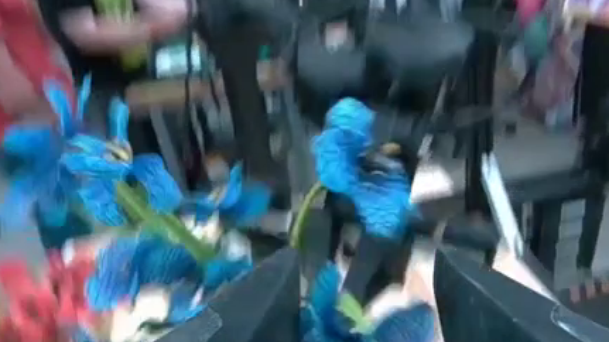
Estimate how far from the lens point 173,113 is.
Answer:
223.8 cm, roughly.
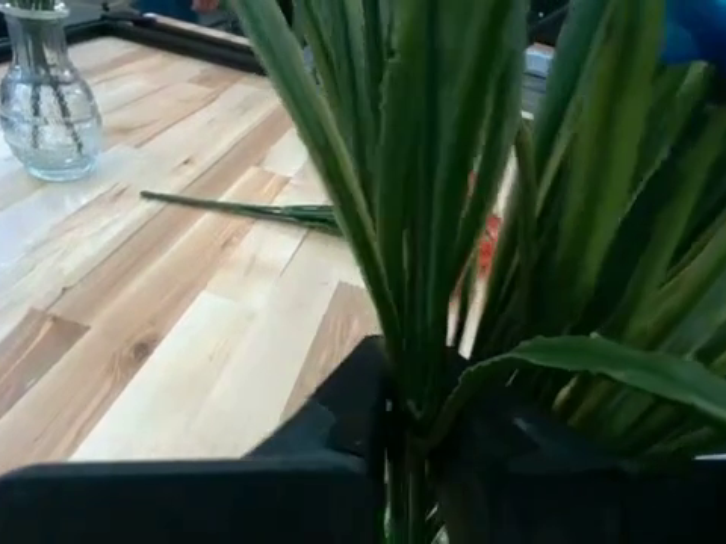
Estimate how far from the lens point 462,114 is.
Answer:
7.8 cm, roughly.
